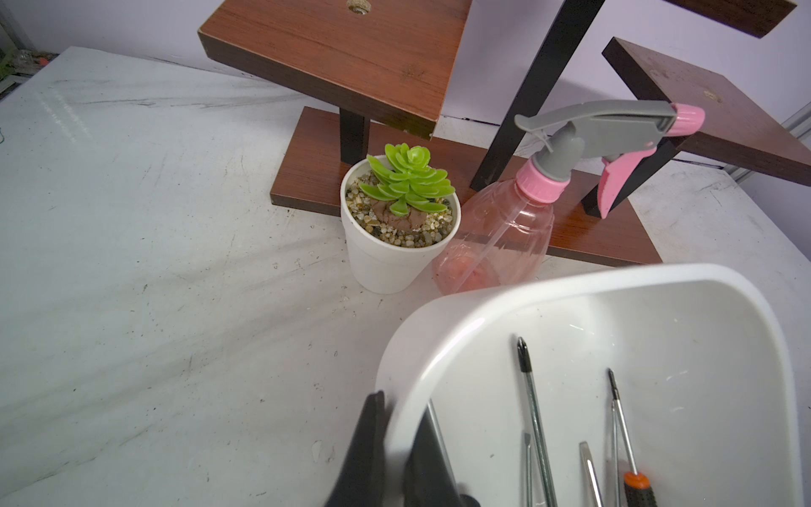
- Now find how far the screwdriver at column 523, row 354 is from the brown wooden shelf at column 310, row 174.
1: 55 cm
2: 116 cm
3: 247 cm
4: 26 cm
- 4: 26 cm
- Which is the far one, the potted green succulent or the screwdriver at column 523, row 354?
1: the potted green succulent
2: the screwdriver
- 1: the potted green succulent
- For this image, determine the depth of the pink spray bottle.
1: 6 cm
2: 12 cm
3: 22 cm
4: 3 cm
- 3: 22 cm
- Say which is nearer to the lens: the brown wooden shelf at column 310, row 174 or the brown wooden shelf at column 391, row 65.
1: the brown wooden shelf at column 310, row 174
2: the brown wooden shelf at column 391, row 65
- 2: the brown wooden shelf at column 391, row 65
